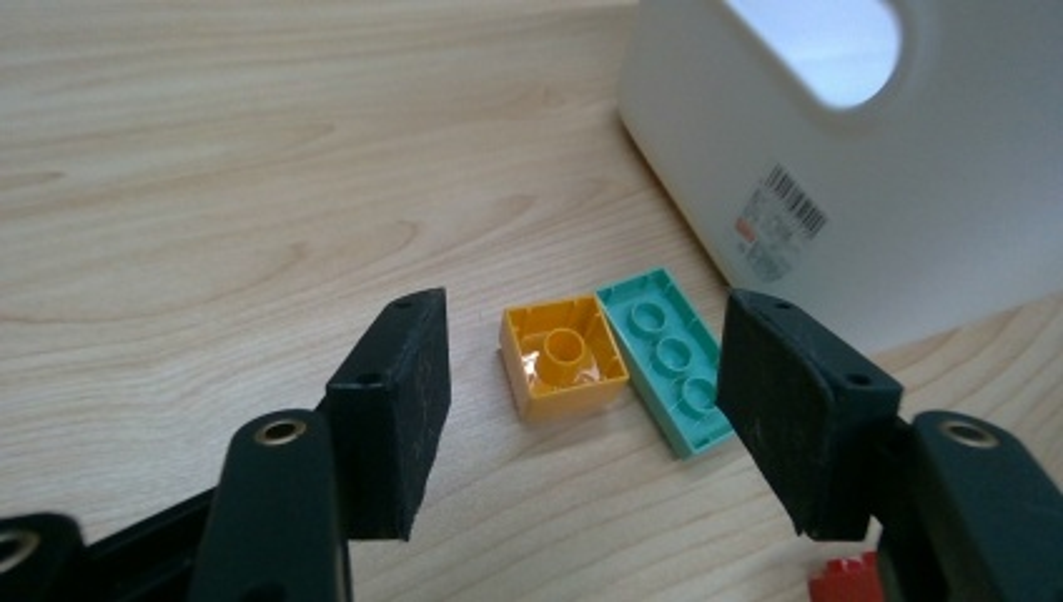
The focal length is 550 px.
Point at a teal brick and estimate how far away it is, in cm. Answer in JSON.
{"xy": [665, 359], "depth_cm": 18.6}
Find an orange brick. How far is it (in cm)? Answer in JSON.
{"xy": [565, 359], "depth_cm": 17.9}
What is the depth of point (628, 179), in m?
0.245
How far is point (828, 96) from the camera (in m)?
0.144
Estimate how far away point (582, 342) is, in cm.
17.2
